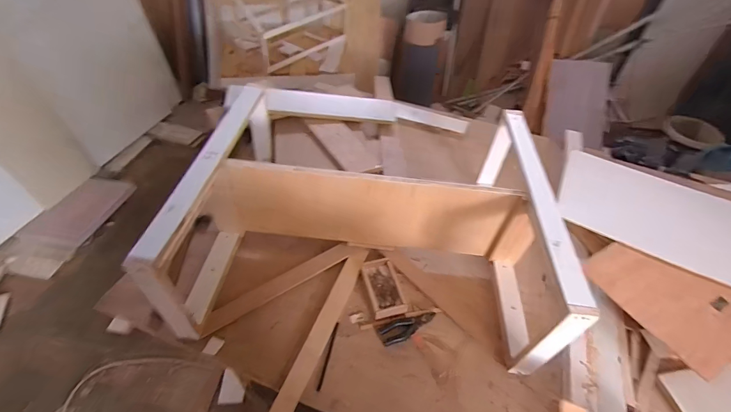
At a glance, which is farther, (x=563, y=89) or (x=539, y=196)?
(x=563, y=89)

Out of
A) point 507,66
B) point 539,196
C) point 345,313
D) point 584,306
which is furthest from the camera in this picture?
point 507,66

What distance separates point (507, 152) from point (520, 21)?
193.5 cm

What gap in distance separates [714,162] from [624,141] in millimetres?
1226

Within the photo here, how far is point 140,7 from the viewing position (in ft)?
7.138

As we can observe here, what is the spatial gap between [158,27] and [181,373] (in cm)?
190.9

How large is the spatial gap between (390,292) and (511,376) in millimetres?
317

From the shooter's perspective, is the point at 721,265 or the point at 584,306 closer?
the point at 584,306

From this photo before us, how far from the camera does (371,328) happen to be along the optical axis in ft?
2.750

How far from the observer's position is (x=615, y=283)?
34.17 inches

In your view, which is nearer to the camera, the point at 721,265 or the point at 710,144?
the point at 721,265

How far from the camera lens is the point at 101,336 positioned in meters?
1.369

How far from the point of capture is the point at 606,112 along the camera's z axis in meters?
2.271

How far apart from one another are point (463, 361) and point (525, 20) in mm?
2505

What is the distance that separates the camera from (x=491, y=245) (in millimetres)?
910

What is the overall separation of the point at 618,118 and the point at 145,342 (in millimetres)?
2802

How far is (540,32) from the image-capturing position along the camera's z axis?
8.101 feet

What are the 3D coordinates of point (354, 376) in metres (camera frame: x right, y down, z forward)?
(-0.022, 0.362, 0.759)

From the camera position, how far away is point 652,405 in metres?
0.729

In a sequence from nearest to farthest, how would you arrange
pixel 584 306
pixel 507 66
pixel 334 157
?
pixel 584 306 → pixel 334 157 → pixel 507 66

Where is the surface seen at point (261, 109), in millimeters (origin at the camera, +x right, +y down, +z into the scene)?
(-290, -268, 991)

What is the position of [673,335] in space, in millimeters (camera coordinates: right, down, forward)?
(666, 280, 772)

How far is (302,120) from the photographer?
125.8 cm
